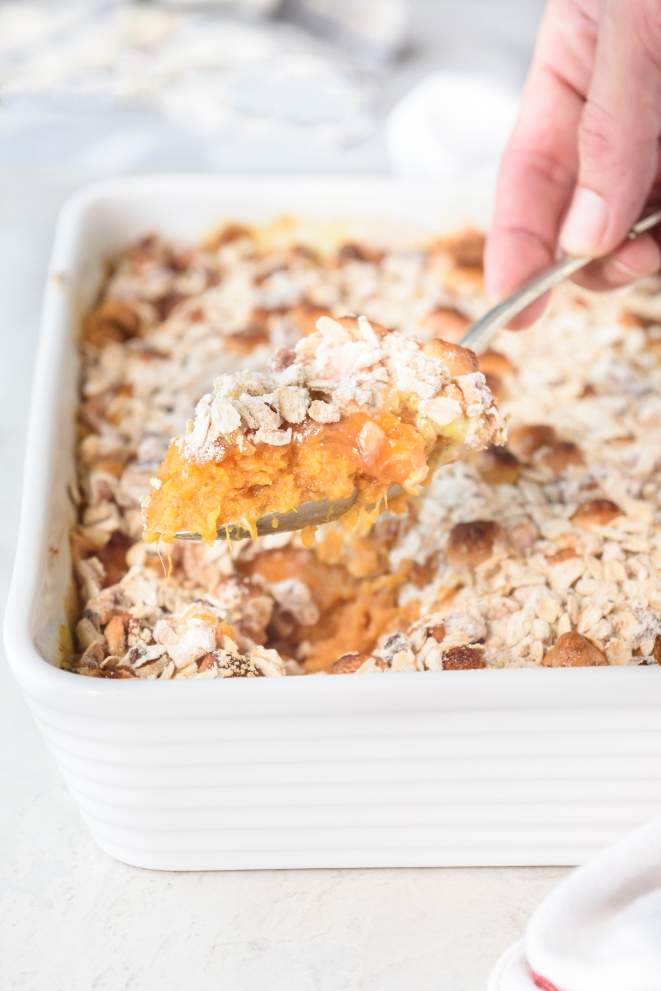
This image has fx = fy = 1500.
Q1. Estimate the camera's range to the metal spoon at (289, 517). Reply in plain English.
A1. In camera coordinates, the metal spoon at (289, 517) has a depth of 40.8cm.

